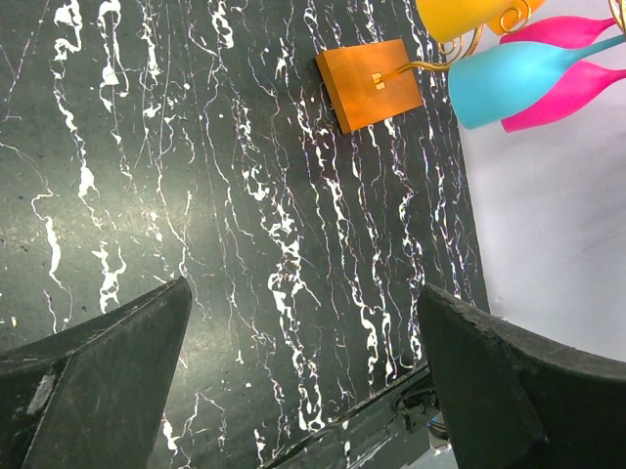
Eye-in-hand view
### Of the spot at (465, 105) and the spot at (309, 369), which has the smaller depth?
spot at (465, 105)

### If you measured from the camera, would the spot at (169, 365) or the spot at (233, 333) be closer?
spot at (169, 365)

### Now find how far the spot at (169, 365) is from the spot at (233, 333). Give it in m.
0.317

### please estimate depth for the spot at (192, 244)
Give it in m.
0.414

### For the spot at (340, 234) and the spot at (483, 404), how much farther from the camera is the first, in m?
0.465

